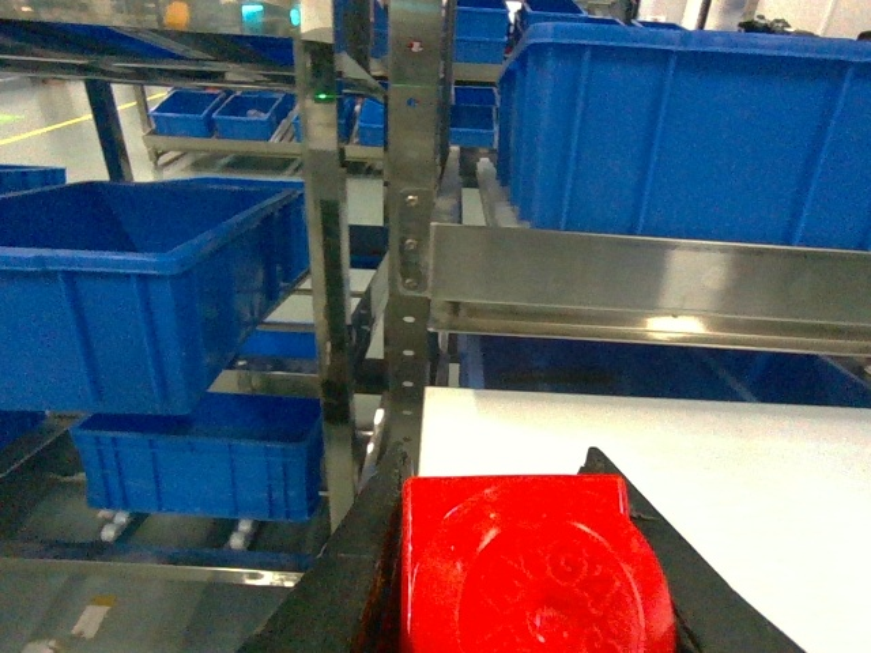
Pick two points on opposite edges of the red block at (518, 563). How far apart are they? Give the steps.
Real size: about 3.1 cm
Opposite edges: (402, 563), (659, 563)
Apparent size = 659 - 402 = 257 px
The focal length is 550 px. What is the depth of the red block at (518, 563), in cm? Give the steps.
Depth = focal length * real size / apparent size = 550 * 3.1 / 257 = 6.6 cm
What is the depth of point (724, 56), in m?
0.391
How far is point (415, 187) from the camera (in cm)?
55.4
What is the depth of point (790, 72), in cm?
39.4
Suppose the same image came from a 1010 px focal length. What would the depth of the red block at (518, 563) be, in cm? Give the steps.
Depth = focal length * real size / apparent size = 1010 * 3.1 / 257 = 12.2 cm
